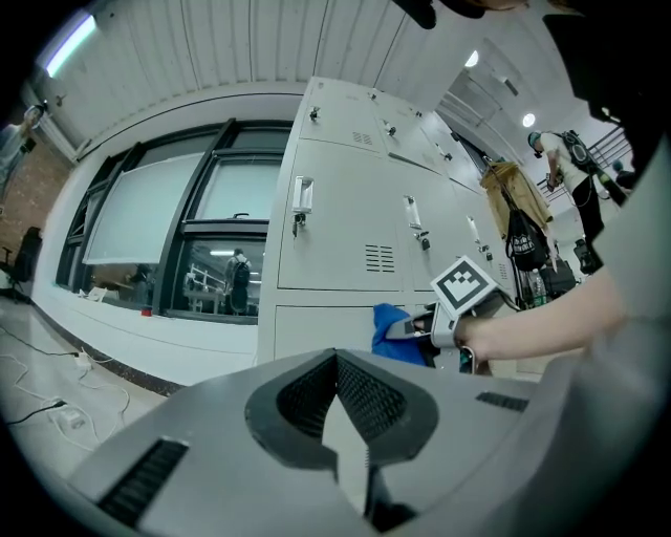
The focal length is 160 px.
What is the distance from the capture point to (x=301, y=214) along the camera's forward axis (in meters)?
0.295

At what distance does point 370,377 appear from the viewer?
0.071 metres

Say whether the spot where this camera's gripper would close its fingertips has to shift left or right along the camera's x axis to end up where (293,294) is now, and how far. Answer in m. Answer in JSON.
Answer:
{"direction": "left", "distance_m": 0.084}

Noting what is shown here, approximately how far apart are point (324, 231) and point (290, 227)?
71 mm

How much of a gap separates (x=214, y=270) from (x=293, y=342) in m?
1.099

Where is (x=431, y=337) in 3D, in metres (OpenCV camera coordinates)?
(0.126, 0.087, 0.179)

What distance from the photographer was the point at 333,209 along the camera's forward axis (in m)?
0.349

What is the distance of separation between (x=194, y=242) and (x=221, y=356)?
0.974 meters

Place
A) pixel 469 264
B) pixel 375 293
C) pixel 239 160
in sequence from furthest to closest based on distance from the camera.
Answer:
pixel 239 160 → pixel 375 293 → pixel 469 264

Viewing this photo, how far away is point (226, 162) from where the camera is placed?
1.204 meters

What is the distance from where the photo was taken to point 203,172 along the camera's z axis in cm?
106.1

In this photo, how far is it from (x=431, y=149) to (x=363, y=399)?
892mm

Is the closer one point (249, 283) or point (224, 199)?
point (249, 283)

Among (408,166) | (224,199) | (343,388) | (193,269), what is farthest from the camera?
(224,199)

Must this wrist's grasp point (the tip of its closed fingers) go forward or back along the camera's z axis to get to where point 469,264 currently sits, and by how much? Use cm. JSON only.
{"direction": "forward", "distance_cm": 6.1}

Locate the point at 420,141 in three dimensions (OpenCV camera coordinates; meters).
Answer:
(0.394, -0.593, 0.552)

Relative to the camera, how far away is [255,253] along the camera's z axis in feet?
3.568

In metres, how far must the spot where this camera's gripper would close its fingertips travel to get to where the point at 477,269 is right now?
0.187

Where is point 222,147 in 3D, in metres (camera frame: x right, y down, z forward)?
(-1.220, -1.352, 1.258)

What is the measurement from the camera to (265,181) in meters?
1.225

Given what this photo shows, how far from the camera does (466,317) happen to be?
16.5 centimetres

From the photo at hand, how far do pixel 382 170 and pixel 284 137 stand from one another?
6.012 ft

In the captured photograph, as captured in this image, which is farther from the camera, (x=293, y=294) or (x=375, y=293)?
(x=375, y=293)

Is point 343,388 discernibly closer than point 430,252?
Yes

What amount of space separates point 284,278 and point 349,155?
15.89 inches

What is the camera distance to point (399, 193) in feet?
1.348

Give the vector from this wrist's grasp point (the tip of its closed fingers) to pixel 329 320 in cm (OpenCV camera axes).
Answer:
(-1.7, 3.9, 17.6)
